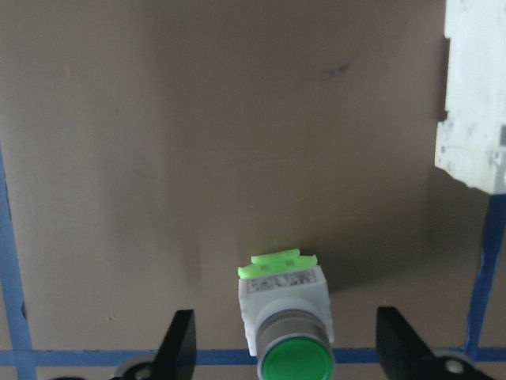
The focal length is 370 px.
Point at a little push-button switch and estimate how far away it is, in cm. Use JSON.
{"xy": [285, 309], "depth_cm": 13.9}
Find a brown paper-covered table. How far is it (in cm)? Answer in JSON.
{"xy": [198, 142], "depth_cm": 16.7}
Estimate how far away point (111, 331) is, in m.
0.19
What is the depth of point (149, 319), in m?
0.19
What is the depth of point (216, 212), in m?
0.18
